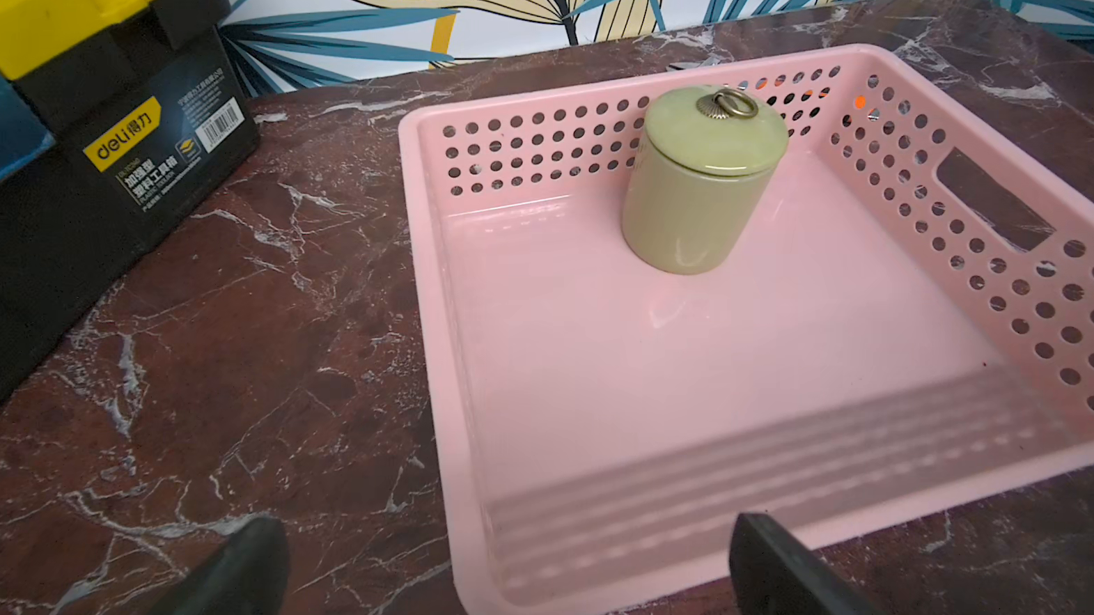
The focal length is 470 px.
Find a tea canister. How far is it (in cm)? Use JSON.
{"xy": [714, 138], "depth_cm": 25.4}
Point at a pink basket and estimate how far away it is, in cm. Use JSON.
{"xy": [895, 365], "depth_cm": 27.6}
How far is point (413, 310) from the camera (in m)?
0.303
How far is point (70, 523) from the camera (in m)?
0.232
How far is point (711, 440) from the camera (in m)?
0.251
